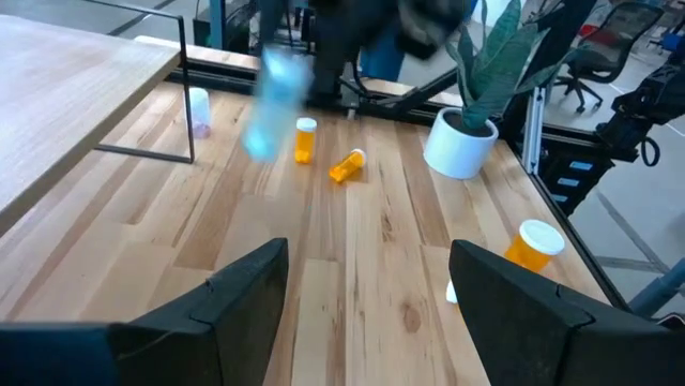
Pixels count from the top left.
nearer of the spot at pixel (178, 217) and the spot at pixel (341, 109) = The spot at pixel (178, 217).
the spot at pixel (499, 262)–the spot at pixel (341, 109) distance = 57 cm.
how much farther the spot at pixel (642, 149) is than the spot at pixel (215, 127) = 15 cm.
the spot at pixel (626, 199) distance to camera = 212 cm.
